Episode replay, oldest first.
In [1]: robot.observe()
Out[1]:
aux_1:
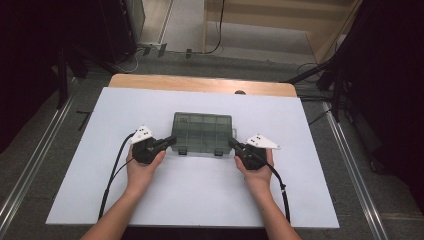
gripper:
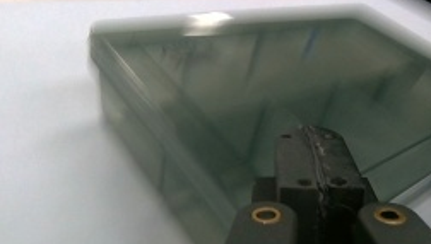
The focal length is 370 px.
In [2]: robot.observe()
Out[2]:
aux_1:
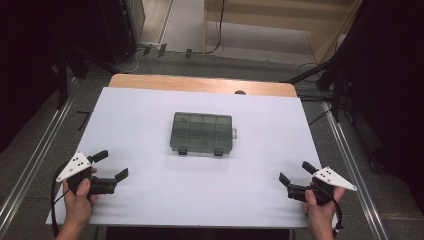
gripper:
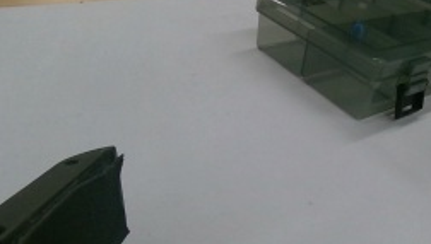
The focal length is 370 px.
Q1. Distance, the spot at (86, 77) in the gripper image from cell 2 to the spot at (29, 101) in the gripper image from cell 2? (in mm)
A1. 41

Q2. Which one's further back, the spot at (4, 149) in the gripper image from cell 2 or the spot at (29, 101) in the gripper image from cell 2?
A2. spot at (29, 101) in the gripper image from cell 2

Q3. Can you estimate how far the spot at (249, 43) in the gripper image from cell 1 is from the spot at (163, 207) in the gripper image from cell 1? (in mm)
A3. 110

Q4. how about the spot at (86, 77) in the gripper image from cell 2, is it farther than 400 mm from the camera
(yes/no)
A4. no

